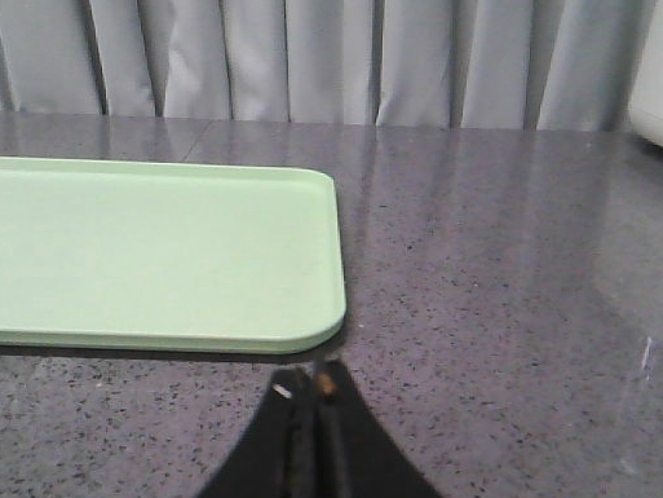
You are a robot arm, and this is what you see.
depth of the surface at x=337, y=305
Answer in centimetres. 32.7 cm or so.
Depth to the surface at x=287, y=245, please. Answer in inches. Around 16.2 in.
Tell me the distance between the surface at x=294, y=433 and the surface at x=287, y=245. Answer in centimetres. ~32.5 cm
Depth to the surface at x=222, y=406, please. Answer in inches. The depth is 10.3 in.
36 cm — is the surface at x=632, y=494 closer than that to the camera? yes
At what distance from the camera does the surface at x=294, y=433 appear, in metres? Somewhere near 0.088 m.
